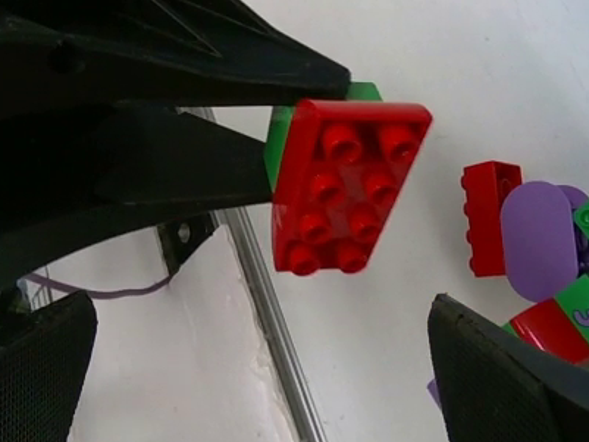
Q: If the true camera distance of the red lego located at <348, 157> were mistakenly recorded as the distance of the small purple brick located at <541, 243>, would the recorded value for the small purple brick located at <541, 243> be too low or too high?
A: too low
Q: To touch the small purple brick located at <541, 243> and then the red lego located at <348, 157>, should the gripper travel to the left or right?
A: left
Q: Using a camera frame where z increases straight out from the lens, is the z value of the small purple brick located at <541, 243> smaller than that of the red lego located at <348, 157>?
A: no
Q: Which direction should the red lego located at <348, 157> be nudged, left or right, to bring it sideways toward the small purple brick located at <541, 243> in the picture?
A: right
